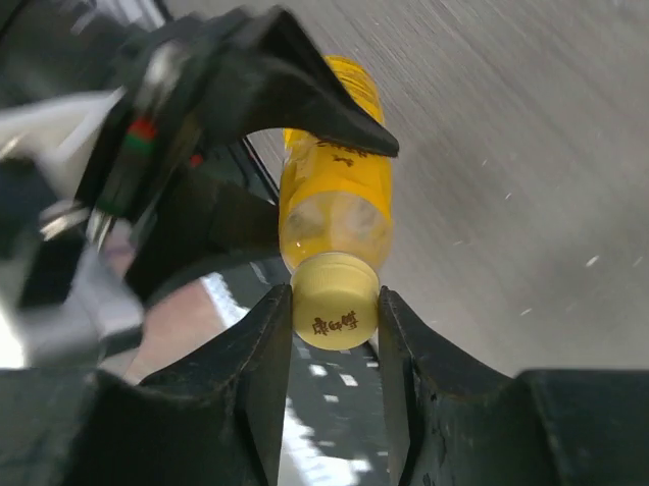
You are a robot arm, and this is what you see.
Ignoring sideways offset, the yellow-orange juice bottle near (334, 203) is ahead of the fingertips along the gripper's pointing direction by 3.6 cm.
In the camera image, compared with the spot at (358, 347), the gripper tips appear higher.
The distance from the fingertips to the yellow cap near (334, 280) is 1.2 cm.
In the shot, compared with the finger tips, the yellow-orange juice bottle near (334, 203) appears higher.
